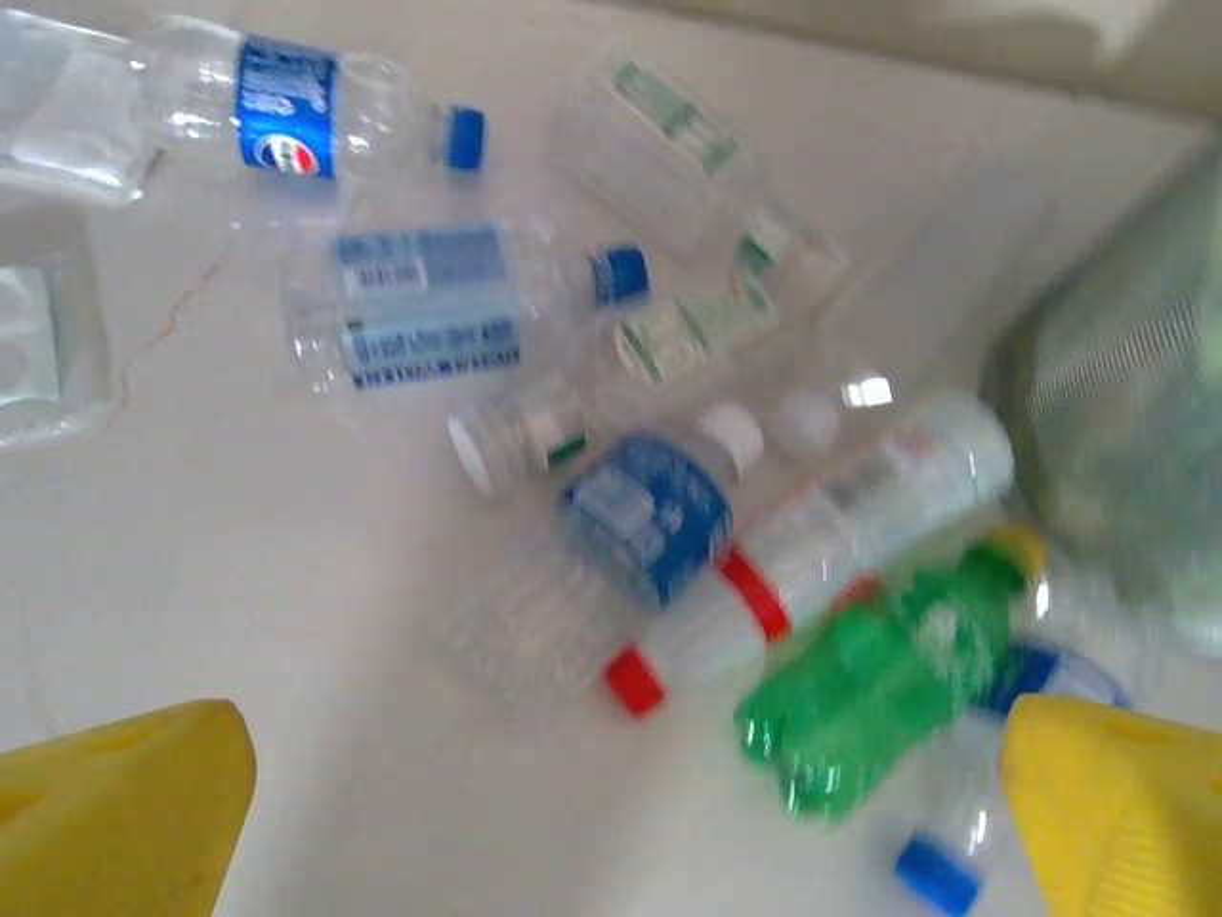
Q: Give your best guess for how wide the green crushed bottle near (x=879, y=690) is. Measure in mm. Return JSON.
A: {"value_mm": 56}
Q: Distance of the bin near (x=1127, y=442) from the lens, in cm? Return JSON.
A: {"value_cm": 31.2}
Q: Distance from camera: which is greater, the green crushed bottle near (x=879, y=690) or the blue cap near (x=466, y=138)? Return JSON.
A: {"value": "blue cap"}
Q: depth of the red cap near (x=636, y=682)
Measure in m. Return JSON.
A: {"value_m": 0.300}
